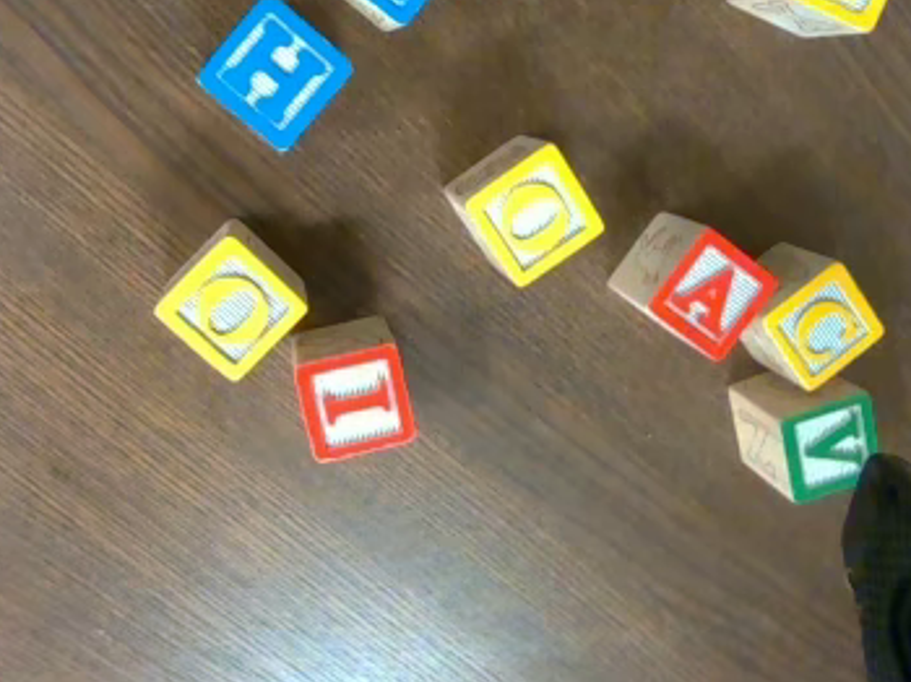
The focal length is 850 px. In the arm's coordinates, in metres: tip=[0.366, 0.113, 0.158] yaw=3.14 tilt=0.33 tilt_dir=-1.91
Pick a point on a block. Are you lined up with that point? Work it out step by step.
Block: pixel (235, 303)
Where the gripper would land: (312, 258)
Error right in the image ≈ -0.022 m
Error up in the image ≈ -0.007 m
Image right, in the arm's axes = (cos(yaw), sin(yaw)) = (cos(3.14), sin(3.14)) = (-1.000, 0.002)
Image up, in the arm's axes = (-sin(yaw), cos(yaw)) = (-0.002, -1.000)
Move = error right · image right + error up · image up = -0.022 · (-1.000, 0.002) + (-0.007) · (-0.002, -1.000) = (0.022, 0.007) m
New position = tip + move = (0.366, 0.113) + (0.022, 0.007) = (0.388, 0.120) m
Distance to move = √(0.022² + 0.007²) = 0.023 m
Lined up (within 0.02 m)? 0.023 ≥ 0.02, so no
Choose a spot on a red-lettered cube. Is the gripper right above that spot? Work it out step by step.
Red-lettered cube: pixel (685, 277)
Where the gripper would land: (312, 258)
Error right in the image ≈ 0.106 m
Error up in the image ≈ -0.002 m
Image right, in the arm's axes = (cos(yaw), sin(yaw)) = (cos(3.14), sin(3.14)) = (-1.000, 0.002)
Image up, in the arm's axes = (-sin(yaw), cos(yaw)) = (-0.002, -1.000)
Move = error right · image right + error up · image up = 0.106 · (-1.000, 0.002) + (-0.002) · (-0.002, -1.000) = (-0.106, 0.002) m
New position = tip + move = (0.366, 0.113) + (-0.106, 0.002) = (0.260, 0.115) m
Distance to move = √((-0.106)² + 0.002²) = 0.106 m
Lined up (within 0.02 m)? 0.106 ≥ 0.02, so no
